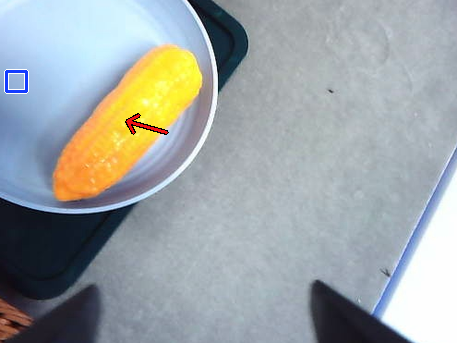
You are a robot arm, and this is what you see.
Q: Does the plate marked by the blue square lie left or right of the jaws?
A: left
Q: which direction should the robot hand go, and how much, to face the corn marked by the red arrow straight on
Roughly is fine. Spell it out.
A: left by two inches, up by one inch
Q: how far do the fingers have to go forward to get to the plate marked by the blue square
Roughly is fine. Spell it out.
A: eight inches
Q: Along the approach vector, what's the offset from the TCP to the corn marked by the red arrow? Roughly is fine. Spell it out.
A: seven inches
